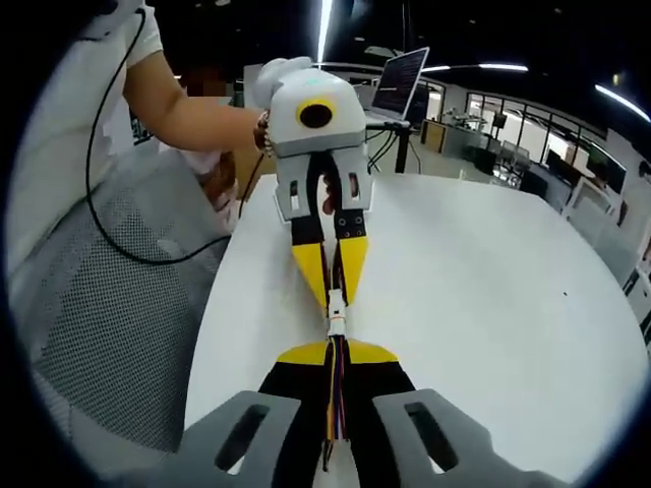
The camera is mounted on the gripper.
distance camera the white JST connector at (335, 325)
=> The depth is 5.4 inches.
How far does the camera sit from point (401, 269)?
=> It's 10.8 inches away.
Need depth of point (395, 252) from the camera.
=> 11.9 inches or so.
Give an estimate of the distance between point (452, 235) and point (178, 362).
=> Somewhere around 17.7 inches.
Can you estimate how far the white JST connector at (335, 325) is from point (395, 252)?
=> 7.6 inches or so.
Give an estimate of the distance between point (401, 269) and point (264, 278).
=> 6.9 inches or so.
